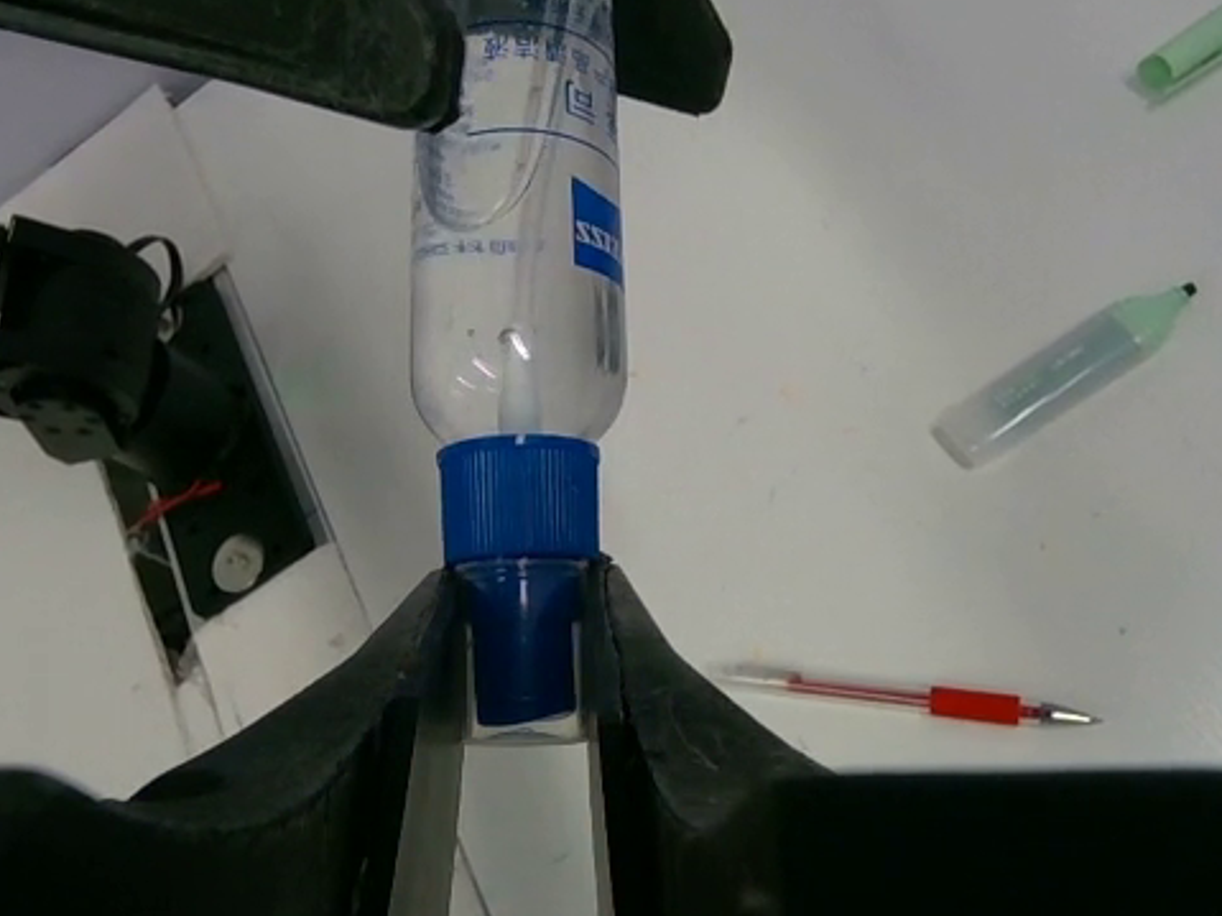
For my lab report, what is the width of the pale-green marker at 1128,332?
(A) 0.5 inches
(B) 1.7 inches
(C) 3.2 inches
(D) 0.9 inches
(D)
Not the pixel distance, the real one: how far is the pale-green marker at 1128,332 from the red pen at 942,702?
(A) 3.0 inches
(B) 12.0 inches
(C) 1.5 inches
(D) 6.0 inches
(D)
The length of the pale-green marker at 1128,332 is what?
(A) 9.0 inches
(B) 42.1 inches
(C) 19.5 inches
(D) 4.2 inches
(D)
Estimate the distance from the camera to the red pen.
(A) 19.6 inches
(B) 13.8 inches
(B)
